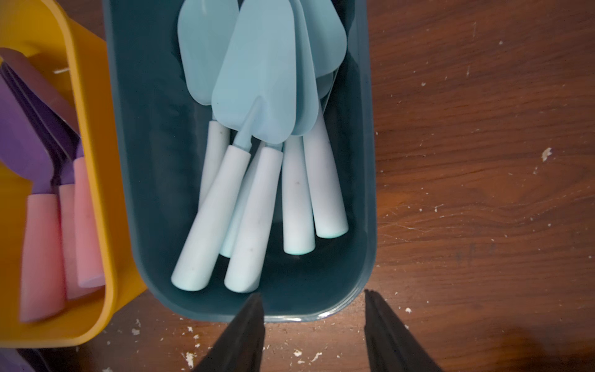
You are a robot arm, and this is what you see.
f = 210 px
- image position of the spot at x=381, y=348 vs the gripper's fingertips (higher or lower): lower
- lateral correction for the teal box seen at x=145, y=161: left
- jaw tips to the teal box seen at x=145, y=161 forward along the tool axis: 0.081 m
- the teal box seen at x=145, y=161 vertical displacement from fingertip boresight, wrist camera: 0.035 m up
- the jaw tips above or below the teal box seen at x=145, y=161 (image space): below
